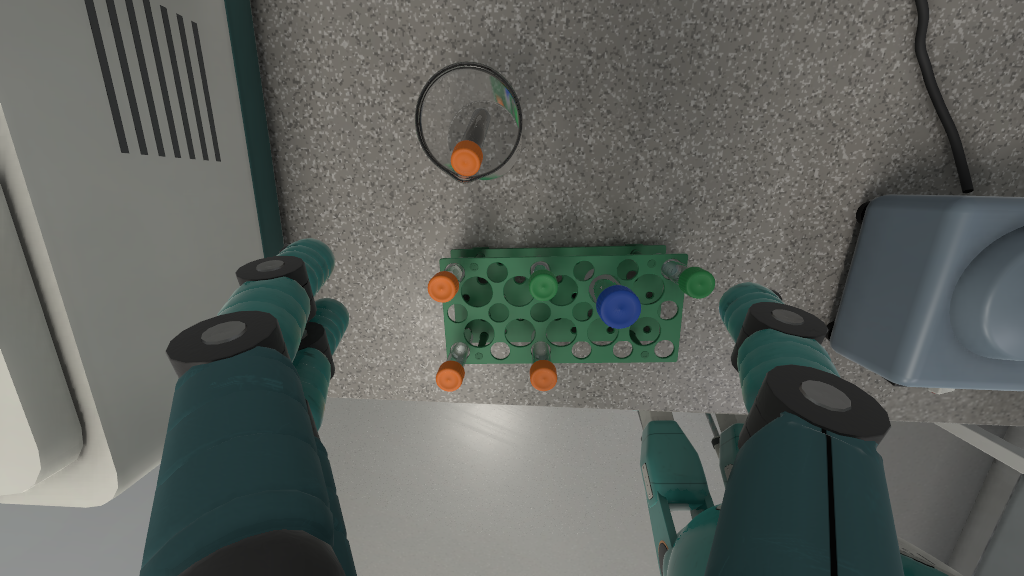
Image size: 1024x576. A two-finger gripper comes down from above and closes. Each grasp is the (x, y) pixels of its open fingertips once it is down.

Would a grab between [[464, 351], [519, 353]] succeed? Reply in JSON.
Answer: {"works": false, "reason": "finger_hits_object"}

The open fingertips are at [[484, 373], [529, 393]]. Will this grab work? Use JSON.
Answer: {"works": false, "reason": "misses"}

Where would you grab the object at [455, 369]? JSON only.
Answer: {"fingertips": [[432, 351], [479, 369]]}

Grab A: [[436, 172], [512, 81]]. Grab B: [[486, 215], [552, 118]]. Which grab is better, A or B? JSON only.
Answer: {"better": "A", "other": "slips"}

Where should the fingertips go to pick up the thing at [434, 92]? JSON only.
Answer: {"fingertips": [[430, 171], [520, 83]]}

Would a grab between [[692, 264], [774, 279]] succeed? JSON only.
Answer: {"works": false, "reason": "finger_hits_object"}

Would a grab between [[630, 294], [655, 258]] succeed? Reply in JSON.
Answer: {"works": false, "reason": "slips"}

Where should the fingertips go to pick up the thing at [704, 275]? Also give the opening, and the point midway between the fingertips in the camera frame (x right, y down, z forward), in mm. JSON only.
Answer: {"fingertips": [[665, 297], [697, 250]], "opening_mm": 42, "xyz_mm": [130, -10, 280]}

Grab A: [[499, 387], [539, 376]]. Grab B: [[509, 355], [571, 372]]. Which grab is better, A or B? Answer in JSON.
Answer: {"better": "B", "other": "finger_hits_object"}

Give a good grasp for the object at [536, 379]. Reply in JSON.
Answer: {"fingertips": [[517, 361], [567, 357]]}

